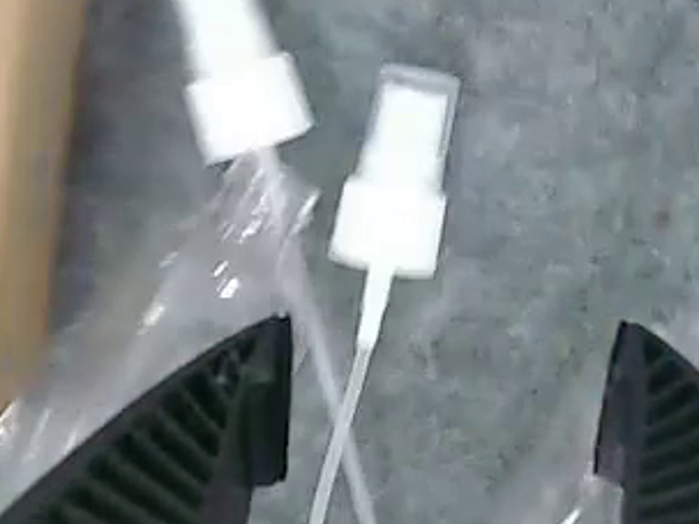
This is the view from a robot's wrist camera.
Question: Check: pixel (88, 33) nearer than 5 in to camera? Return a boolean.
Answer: false

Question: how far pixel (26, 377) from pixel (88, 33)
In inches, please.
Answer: 3.1 in

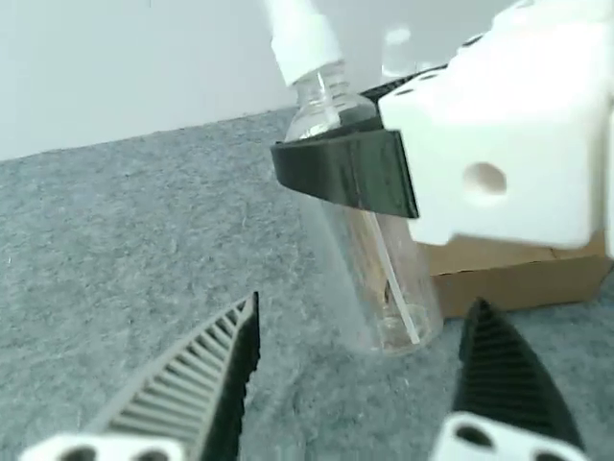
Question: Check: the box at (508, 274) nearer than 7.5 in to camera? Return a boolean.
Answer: false

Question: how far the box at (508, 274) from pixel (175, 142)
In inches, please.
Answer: 15.5 in

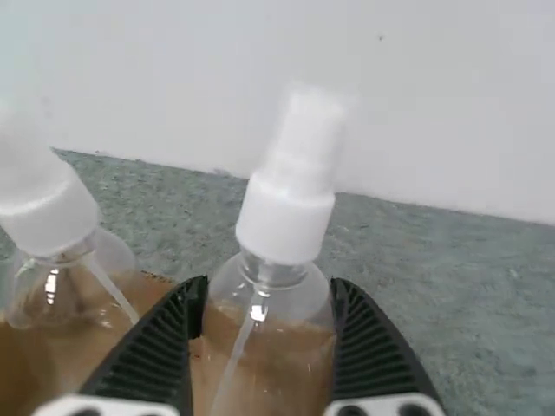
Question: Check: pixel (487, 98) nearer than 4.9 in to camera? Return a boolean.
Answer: false

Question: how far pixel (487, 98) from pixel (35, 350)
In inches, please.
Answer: 13.1 in

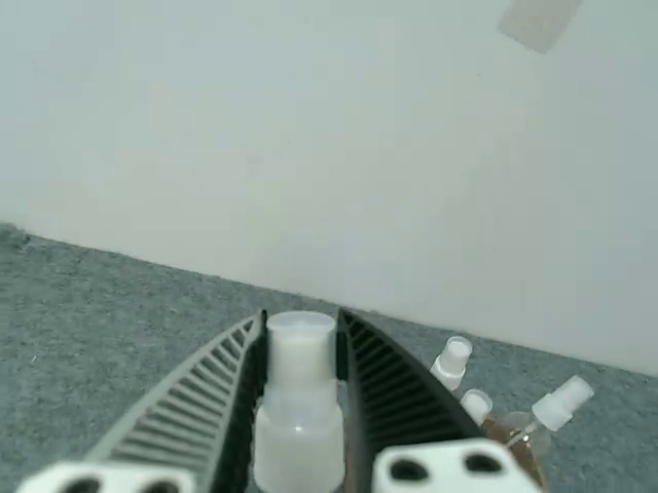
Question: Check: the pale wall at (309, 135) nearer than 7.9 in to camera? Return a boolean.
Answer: false

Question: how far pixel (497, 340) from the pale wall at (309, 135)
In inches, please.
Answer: 13.3 in

